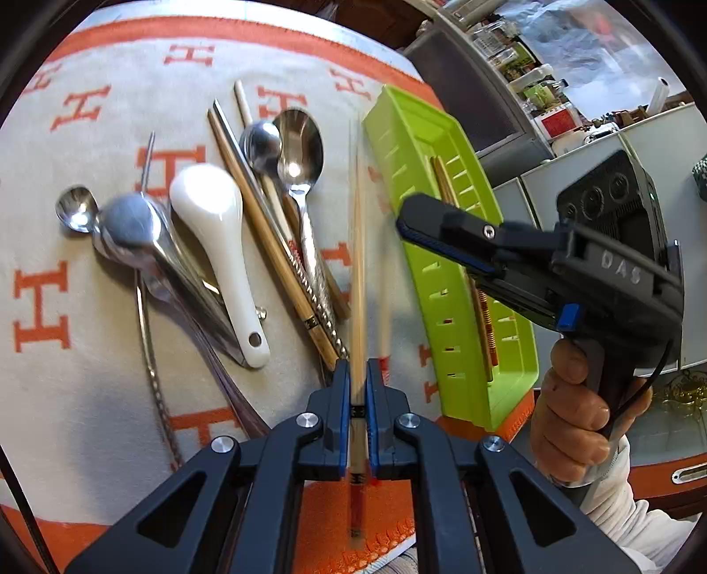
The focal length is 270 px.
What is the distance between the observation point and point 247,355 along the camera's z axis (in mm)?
121

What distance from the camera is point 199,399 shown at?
4.37 inches

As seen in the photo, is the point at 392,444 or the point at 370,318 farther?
the point at 370,318

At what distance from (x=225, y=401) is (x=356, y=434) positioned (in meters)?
0.069

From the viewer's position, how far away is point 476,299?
24.7cm

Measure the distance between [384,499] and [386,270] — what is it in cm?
16.7

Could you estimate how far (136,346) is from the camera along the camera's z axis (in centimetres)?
9.9

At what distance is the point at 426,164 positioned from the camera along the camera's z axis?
0.175m

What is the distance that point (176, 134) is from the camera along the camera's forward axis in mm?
124

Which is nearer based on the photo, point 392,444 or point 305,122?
point 392,444

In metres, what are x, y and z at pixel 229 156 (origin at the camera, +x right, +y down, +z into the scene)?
(-0.076, -0.089, 0.140)

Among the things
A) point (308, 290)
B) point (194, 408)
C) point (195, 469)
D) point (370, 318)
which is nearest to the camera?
point (195, 469)

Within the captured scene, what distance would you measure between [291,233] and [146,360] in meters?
0.107

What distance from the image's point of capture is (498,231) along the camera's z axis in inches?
3.32

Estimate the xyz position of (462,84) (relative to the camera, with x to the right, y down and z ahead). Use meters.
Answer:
(0.331, -0.643, 0.573)

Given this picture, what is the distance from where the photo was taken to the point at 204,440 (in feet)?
0.351

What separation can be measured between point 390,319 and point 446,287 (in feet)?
0.148
